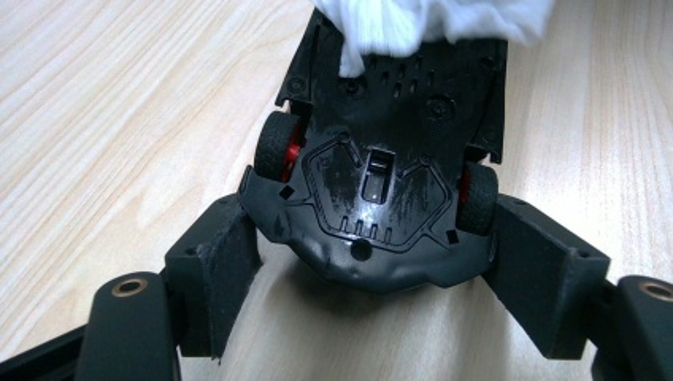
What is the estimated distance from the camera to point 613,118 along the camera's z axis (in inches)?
5.01

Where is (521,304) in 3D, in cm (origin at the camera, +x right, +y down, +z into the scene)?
(4.0, 2.4, 7.4)

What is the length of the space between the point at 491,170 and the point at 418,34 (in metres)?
0.038

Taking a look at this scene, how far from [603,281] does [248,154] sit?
0.119 m

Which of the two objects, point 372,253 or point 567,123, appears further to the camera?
point 567,123

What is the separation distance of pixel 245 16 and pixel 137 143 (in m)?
0.091

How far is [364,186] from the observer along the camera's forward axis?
8.2 cm

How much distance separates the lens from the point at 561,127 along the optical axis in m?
0.128

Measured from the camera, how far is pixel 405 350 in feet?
0.321

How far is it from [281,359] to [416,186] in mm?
64

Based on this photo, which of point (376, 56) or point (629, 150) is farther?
point (629, 150)

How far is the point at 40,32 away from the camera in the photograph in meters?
0.204

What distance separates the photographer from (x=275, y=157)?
8.4cm

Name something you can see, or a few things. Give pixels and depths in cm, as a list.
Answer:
- black toy car [380, 186]: 8.2 cm

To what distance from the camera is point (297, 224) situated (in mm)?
79

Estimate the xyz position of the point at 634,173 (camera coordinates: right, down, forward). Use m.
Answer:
(0.101, -0.006, 0.116)

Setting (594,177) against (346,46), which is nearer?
(346,46)

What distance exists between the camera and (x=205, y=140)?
14.6 centimetres
